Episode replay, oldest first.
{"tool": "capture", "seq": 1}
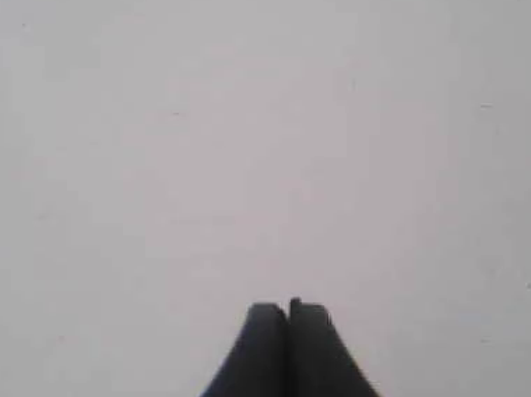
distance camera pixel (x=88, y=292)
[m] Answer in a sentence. It's roughly 0.254 m from the lens.
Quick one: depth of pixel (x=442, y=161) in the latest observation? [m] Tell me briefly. Somewhere near 0.296 m.
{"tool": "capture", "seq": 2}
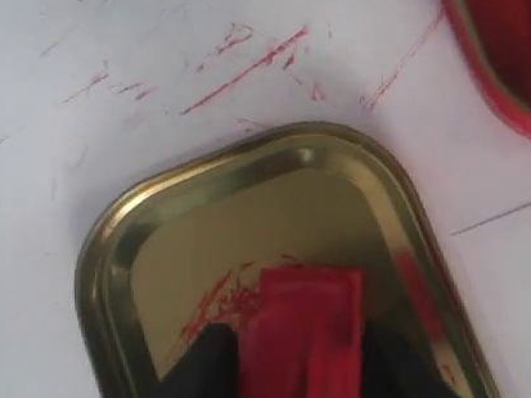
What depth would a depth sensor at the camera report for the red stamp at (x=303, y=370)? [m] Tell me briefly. About 0.107 m.
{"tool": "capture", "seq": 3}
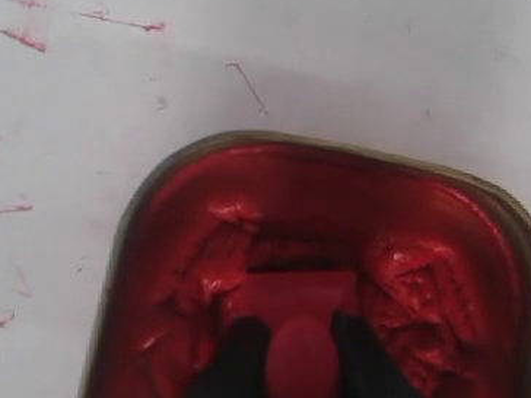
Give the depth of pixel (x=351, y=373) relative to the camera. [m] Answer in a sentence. That's 0.095 m.
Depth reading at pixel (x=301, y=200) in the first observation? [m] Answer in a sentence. The depth is 0.282 m.
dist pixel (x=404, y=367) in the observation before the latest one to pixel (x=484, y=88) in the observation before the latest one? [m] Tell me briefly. 0.074 m or so.
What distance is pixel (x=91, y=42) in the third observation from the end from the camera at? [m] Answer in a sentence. That's 0.352 m.
